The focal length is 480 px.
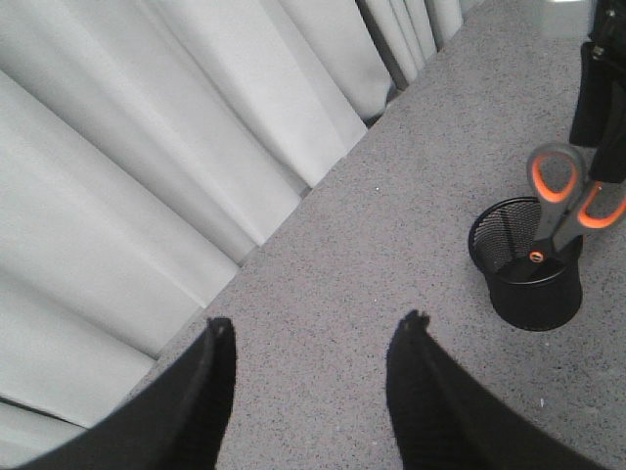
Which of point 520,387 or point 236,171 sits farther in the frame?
point 236,171

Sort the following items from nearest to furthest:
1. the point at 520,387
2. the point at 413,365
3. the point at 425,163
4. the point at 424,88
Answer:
the point at 413,365 → the point at 520,387 → the point at 425,163 → the point at 424,88

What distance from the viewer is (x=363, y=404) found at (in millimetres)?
479

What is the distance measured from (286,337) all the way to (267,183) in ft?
0.658

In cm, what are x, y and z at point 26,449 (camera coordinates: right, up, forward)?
(-31.8, -25.9, 53.8)

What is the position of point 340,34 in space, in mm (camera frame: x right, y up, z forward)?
(36, 239, 643)

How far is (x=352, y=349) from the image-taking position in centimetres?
52.0

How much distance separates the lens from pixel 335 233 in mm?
628

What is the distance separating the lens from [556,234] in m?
0.392

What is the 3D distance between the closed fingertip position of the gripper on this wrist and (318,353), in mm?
433

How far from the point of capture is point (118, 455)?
6.1cm

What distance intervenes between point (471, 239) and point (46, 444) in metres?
0.516

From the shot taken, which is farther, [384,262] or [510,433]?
[384,262]

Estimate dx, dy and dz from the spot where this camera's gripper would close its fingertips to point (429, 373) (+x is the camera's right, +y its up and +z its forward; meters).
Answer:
(0.021, 0.005, -0.029)

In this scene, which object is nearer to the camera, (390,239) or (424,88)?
(390,239)

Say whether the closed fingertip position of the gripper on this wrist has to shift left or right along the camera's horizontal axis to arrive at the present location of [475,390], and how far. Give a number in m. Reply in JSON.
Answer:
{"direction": "right", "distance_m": 0.028}

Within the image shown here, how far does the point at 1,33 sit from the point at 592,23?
44.8cm

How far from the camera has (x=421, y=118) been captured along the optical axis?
69.3 centimetres

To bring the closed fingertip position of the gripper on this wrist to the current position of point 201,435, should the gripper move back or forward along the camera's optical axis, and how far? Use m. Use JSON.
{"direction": "back", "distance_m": 0.032}

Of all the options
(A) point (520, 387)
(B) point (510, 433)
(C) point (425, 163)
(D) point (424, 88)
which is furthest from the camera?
(D) point (424, 88)

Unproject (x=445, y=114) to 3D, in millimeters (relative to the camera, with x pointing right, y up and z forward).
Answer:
(185, 142, 680)

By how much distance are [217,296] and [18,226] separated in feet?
0.832

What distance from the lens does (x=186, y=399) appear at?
7.7cm

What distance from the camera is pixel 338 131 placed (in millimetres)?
673

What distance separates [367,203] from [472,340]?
23.1 centimetres

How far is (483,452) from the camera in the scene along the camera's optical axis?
65 mm

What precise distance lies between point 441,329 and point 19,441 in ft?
1.538
